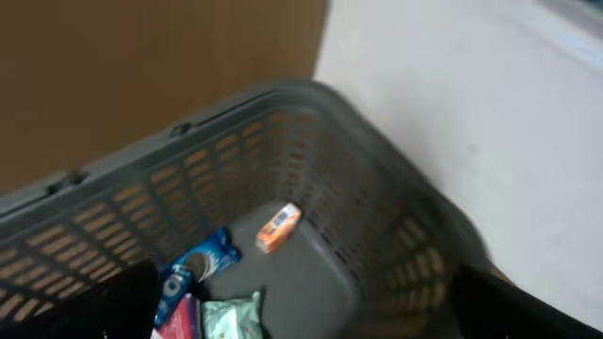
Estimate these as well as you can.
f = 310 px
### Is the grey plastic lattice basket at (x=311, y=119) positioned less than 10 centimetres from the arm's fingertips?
No.

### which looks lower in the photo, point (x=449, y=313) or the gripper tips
Point (x=449, y=313).

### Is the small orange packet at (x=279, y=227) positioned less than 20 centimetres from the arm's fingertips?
No.

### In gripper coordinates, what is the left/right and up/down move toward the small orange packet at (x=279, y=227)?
Left by 3.9 centimetres, then down by 22.2 centimetres.

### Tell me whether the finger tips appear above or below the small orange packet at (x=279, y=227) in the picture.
Below.

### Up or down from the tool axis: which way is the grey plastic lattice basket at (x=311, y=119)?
Down.

